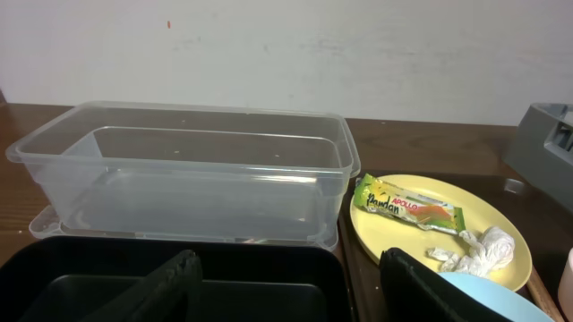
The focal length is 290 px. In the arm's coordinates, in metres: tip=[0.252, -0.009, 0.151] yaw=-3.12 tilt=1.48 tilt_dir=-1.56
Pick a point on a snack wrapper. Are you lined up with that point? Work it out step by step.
Snack wrapper: at (385, 199)
Spot straight below the gripper: below the picture
Offset right in the picture ≈ 0.132 m
Offset up in the picture ≈ 0.219 m
Picture right, in the arm's axes = (cos(yaw), sin(yaw)) = (cos(-3.12), sin(-3.12)) = (-1.000, -0.022)
Picture up, in the arm's axes = (-sin(yaw), cos(yaw)) = (0.022, -1.000)
Move = offset right × picture right + offset up × picture up = 0.132 × (-1.000, -0.022) + 0.219 × (0.022, -1.000) = (-0.127, -0.222) m
New position = tip + move = (0.252, -0.009) + (-0.127, -0.222) = (0.125, -0.231) m
Distance to move = √((-0.127)² + (-0.222)²) = 0.256 m
Lined up (within 0.02 m)? 0.256 ≥ 0.02, so no
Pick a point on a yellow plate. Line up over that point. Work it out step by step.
Yellow plate: at (385, 233)
Spot straight below the gripper: below the picture
Offset right in the picture ≈ 0.124 m
Offset up in the picture ≈ 0.178 m
Picture right, in the arm's axes = (cos(yaw), sin(yaw)) = (cos(-3.12), sin(-3.12)) = (-1.000, -0.022)
Picture up, in the arm's axes = (-sin(yaw), cos(yaw)) = (0.022, -1.000)
Move = offset right × picture right + offset up × picture up = 0.124 × (-1.000, -0.022) + 0.178 × (0.022, -1.000) = (-0.120, -0.181) m
New position = tip + move = (0.252, -0.009) + (-0.120, -0.181) = (0.132, -0.190) m
Distance to move = √((-0.120)² + (-0.181)²) = 0.217 m
Lined up before moving (within 0.02 m)? 0.217 ≥ 0.02, so no
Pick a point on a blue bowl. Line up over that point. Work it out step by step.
Blue bowl: at (504, 300)
Spot straight below the gripper: below the picture
Offset right in the picture ≈ 0.180 m
Offset up in the picture ≈ 0.072 m
Picture right, in the arm's axes = (cos(yaw), sin(yaw)) = (cos(-3.12), sin(-3.12)) = (-1.000, -0.022)
Picture up, in the arm's axes = (-sin(yaw), cos(yaw)) = (0.022, -1.000)
Move = offset right × picture right + offset up × picture up = 0.180 × (-1.000, -0.022) + 0.072 × (0.022, -1.000) = (-0.178, -0.076) m
New position = tip + move = (0.252, -0.009) + (-0.178, -0.076) = (0.074, -0.085) m
Distance to move = √((-0.178)² + (-0.076)²) = 0.194 m
Lined up before moving (within 0.02 m)? 0.194 ≥ 0.02, so no
